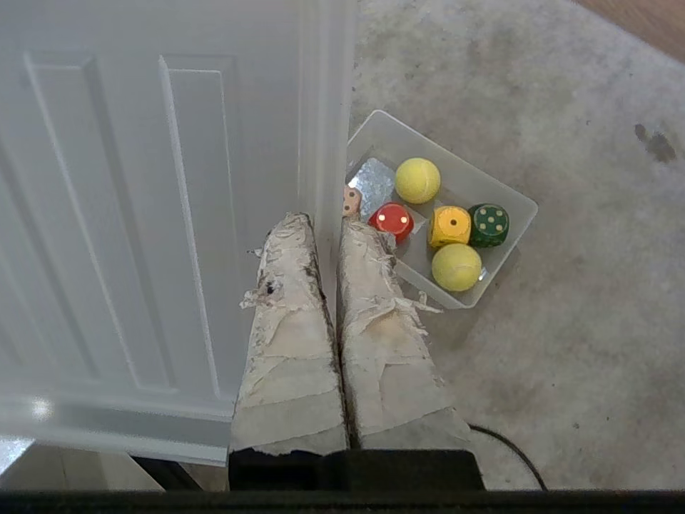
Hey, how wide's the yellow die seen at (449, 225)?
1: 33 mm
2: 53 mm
2
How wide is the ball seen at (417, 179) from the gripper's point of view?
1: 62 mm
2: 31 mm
1
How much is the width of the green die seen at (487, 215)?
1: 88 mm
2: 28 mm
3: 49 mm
3
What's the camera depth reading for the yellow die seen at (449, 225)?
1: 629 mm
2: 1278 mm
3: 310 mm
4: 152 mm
1
